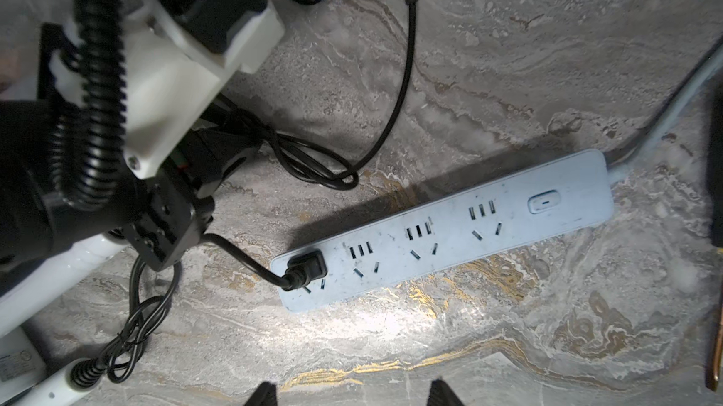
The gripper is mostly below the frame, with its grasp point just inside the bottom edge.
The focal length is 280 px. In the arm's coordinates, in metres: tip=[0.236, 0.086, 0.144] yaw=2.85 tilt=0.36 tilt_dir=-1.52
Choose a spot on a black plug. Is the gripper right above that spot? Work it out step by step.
Black plug: pixel (307, 267)
Where the gripper would land: (375, 294)
Error right in the image ≈ -0.046 m
Error up in the image ≈ 0.020 m
Image right, in the arm's axes = (cos(yaw), sin(yaw)) = (cos(2.85), sin(2.85)) = (-0.958, 0.287)
Image up, in the arm's axes = (-sin(yaw), cos(yaw)) = (-0.287, -0.958)
Move = error right × image right + error up × image up = -0.046 × (-0.958, 0.287) + 0.020 × (-0.287, -0.958) = (0.038, -0.032) m
Goal = tip + move = (0.236, 0.086) + (0.038, -0.032) = (0.274, 0.054) m
Length of the move = √(0.038² + (-0.032)²) = 0.050 m
Lined up (within 0.02 m)? 0.050 ≥ 0.02, so no
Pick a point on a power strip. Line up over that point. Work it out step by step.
Power strip: pixel (554, 198)
Where the gripper would land: (375, 294)
Error right in the image ≈ 0.111 m
Error up in the image ≈ 0.064 m
Image right, in the arm's axes = (cos(yaw), sin(yaw)) = (cos(2.85), sin(2.85)) = (-0.958, 0.287)
Image up, in the arm's axes = (-sin(yaw), cos(yaw)) = (-0.287, -0.958)
Move = error right × image right + error up × image up = 0.111 × (-0.958, 0.287) + 0.064 × (-0.287, -0.958) = (-0.125, -0.029) m
Goal = tip + move = (0.236, 0.086) + (-0.125, -0.029) = (0.111, 0.057) m
Length of the move = √((-0.125)² + (-0.029)²) = 0.128 m
Already lined up (within 0.02 m)? 0.128 ≥ 0.02, so no
